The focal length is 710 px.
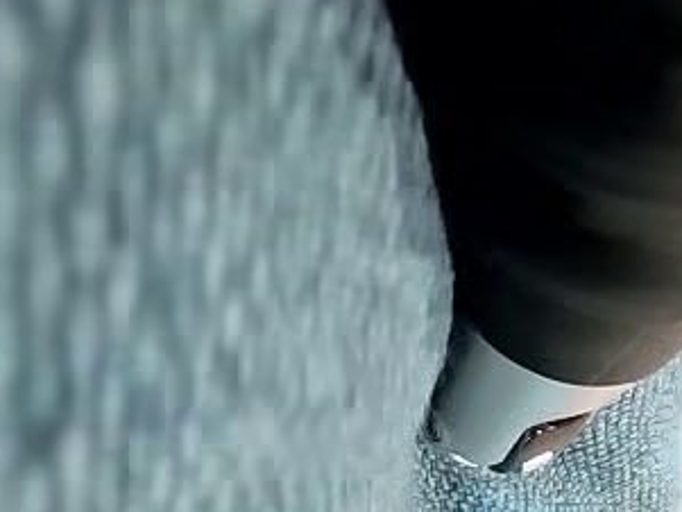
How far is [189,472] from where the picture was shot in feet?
0.224

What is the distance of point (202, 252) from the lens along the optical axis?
63mm

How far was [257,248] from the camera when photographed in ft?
0.215

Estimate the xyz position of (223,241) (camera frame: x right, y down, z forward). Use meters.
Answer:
(-0.011, -0.001, 0.064)

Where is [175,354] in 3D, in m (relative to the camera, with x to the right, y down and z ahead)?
(-0.015, 0.009, 0.065)

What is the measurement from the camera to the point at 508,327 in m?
0.077

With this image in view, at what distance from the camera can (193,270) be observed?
6.4cm

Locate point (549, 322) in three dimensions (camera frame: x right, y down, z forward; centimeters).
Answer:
(2.1, 0.7, 7.2)

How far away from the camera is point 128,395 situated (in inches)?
2.47

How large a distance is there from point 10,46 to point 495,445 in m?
0.067

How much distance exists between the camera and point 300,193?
0.066 meters

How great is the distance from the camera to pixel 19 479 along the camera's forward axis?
0.059m

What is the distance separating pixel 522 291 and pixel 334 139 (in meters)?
0.024

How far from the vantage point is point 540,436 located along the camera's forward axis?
0.085 meters
